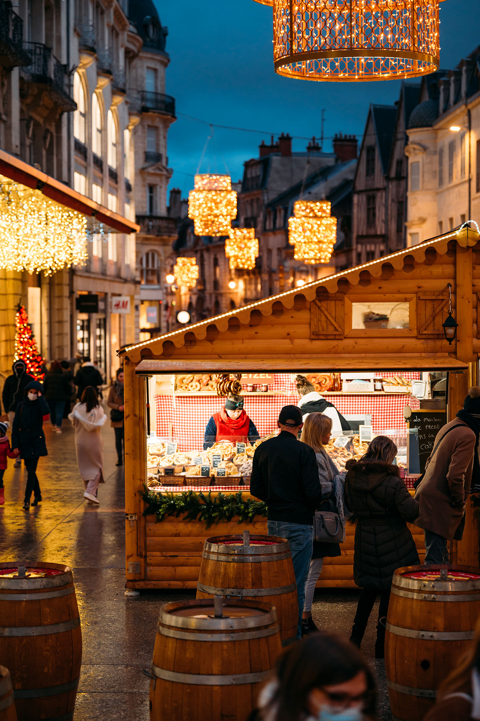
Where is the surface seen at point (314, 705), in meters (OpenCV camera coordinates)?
(0.23, 1.05, 2.75)

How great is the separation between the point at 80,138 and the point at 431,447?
88.6 feet

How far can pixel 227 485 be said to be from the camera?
917cm

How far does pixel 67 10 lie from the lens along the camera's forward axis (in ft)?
96.4

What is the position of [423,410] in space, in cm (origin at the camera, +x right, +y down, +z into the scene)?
(191, 52, 942)

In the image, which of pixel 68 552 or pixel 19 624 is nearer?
pixel 19 624

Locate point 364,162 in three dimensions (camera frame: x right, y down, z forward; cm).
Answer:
(773, -1237, 5634)

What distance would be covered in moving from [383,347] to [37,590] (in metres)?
4.99

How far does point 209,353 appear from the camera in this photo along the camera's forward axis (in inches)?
356

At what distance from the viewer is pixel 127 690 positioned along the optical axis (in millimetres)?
6227

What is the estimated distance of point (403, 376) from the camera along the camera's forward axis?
1028 cm

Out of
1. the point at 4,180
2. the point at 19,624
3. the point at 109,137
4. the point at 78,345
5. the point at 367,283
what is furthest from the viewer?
the point at 109,137

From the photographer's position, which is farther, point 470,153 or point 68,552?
point 470,153

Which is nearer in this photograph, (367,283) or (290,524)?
(290,524)

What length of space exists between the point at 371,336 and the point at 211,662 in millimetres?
5288

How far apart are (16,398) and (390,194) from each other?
39.8 m

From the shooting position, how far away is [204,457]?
9.53 metres

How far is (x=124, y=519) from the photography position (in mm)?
12320

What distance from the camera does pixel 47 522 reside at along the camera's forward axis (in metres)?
11.8

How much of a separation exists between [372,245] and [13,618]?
167ft

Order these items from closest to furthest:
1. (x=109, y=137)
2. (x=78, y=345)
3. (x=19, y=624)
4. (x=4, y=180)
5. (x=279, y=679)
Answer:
(x=279, y=679) → (x=19, y=624) → (x=4, y=180) → (x=78, y=345) → (x=109, y=137)

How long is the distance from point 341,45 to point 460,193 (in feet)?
110

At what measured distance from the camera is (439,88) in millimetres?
42656
